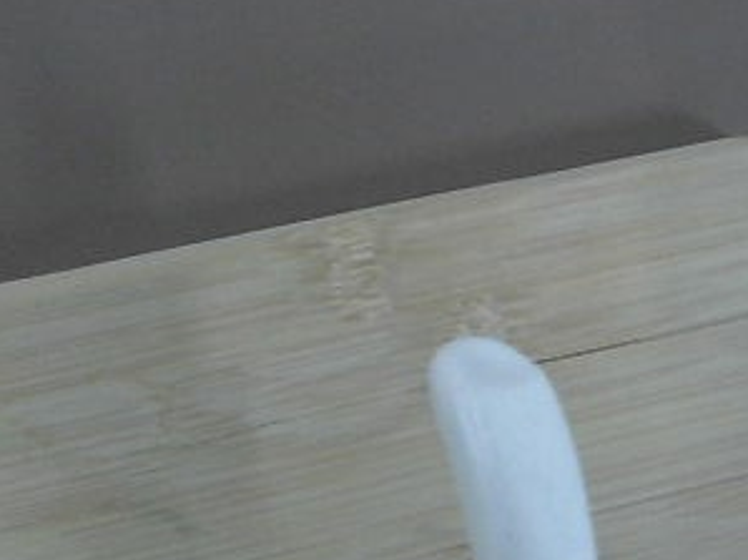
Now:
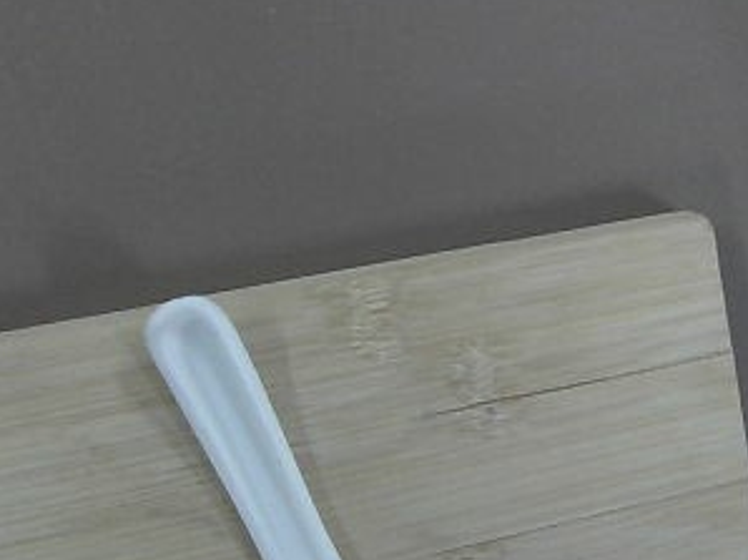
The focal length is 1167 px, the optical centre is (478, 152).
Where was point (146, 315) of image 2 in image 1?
[89, 275]
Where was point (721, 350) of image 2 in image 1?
out of view
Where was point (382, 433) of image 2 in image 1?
[373, 408]
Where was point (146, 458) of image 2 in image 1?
[94, 441]
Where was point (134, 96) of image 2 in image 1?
[73, 18]
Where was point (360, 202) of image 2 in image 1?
[345, 136]
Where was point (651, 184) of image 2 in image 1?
[696, 107]
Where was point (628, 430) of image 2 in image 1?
[671, 401]
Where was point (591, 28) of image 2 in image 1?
out of view
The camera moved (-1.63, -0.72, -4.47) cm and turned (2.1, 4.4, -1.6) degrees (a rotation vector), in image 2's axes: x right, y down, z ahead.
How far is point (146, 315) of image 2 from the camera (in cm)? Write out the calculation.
Match in image 1: (89, 275)
Lens distortion: small
Corrected for the turn = (89, 275) rotated by (-2.1, -4.4, 1.6) degrees = (-19, 310)
Parallax in x = -19 - 146 = -165 px
Pixels from centre = -19 - 478 = -497 px
Depth = (focal length * move right - pixels from centre * move ahead) / parallax = (1167 * (-1.63) - (-497) * (-4.47)) / (-165) = (-1902.21 - 2221.59) / (-165) = -4123.8 / (-165) = 25.0 cm
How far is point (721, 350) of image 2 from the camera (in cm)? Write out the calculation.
Match in image 1: out of view, so can't triangulate
Depth ~ 27.6 cm
